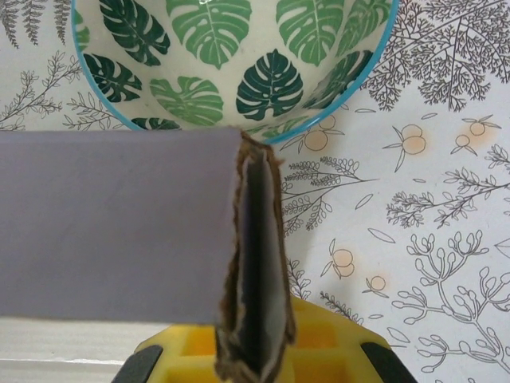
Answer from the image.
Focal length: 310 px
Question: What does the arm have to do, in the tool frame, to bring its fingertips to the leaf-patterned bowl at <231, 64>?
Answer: 14 mm to the left / 63 mm up / 100 mm forward

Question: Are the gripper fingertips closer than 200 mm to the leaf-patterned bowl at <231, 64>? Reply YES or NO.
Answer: YES

